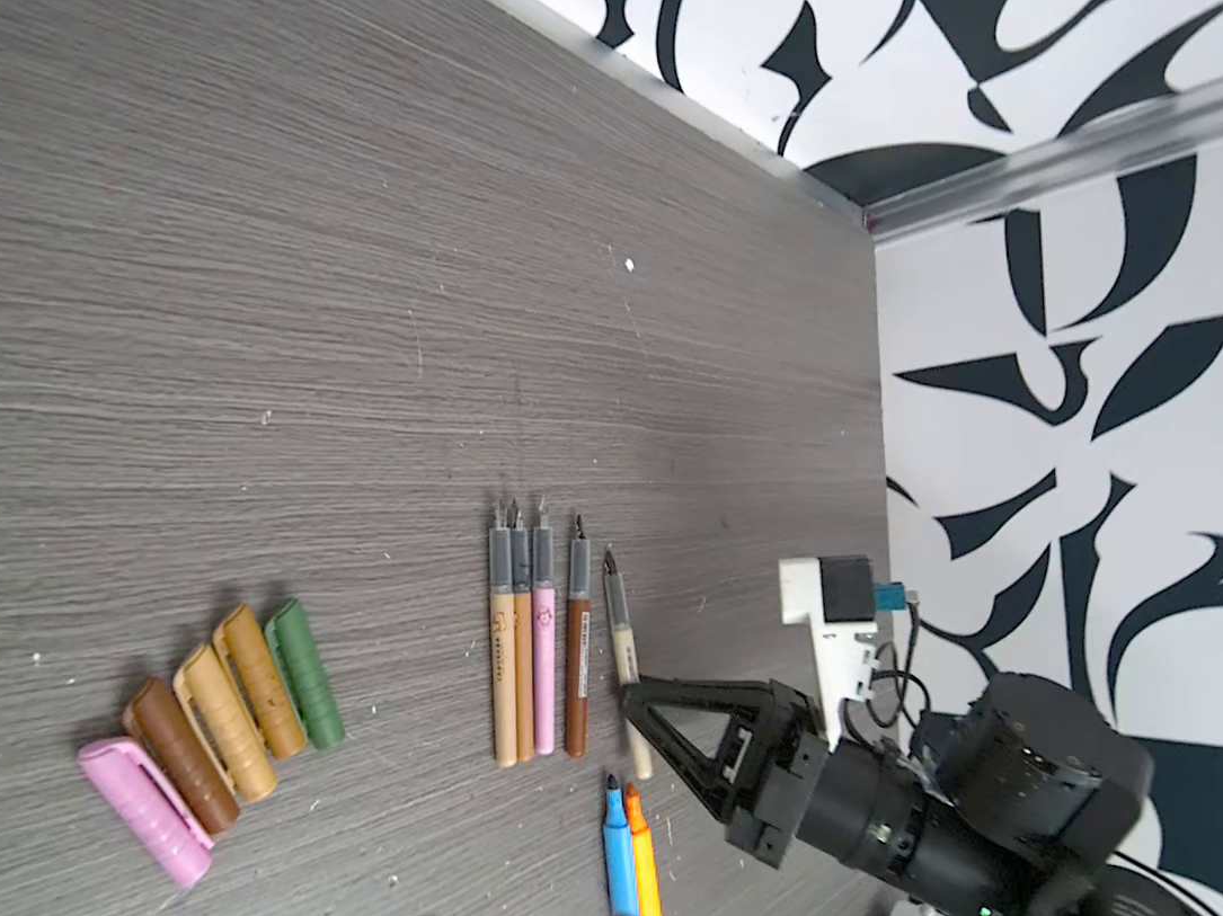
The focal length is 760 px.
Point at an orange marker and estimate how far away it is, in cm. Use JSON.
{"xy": [643, 836], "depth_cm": 43.4}
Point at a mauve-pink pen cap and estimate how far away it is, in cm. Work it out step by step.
Location: (124, 771)
Edges: (96, 741), (207, 870)
Apparent size = sqrt((207 - 96)**2 + (870 - 741)**2) = 170 px
Real size ~ 5.8 cm
Depth = focal length * real size / apparent size = 760 * 5.8 / 170 = 25.9 cm
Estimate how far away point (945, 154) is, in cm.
68.6
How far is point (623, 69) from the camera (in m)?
0.493
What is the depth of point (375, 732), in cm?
33.3
